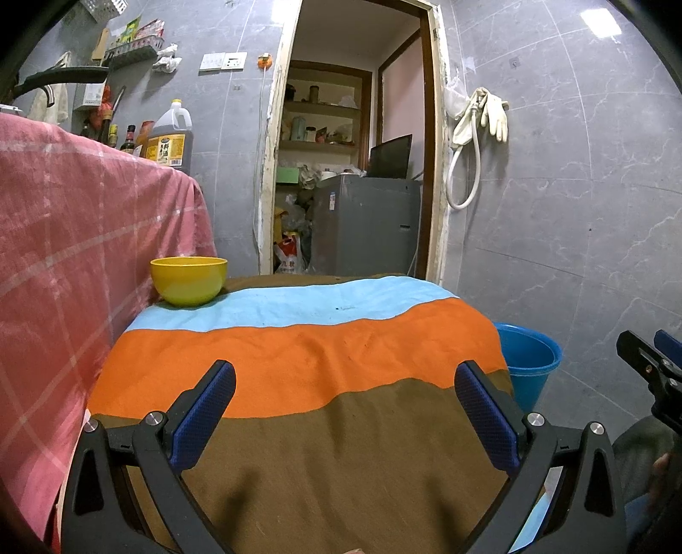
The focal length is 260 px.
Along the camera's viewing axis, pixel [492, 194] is 86.9 centimetres out.
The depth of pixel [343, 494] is 11.7 centimetres.
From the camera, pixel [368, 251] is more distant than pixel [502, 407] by 130.1 centimetres.
